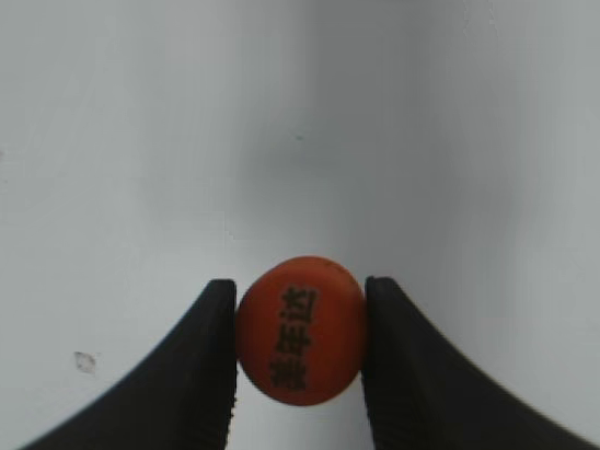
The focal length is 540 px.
From the camera, how far is the spot at x=454, y=211?
18.9 cm

From the camera, how far is the spot at x=8, y=159?
19.2 cm

From the camera, how far is the spot at x=19, y=168?
19.2 cm

From the camera, how far is the spot at x=140, y=346?
20.0 cm

From the camera, how far is the spot at x=55, y=364?
20.2 cm

